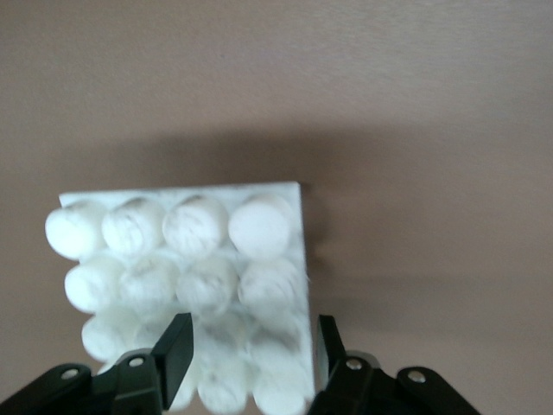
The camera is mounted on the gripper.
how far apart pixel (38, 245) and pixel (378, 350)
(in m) Around 0.212 metres.
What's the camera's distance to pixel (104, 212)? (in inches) Pixel (104, 212) sits about 6.2 inches away.
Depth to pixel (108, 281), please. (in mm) Roughly 154 millimetres.
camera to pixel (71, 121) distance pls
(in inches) 6.9 inches.
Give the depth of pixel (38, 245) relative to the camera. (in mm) Its depth is about 205 millimetres.
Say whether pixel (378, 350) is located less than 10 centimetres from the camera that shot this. Nope
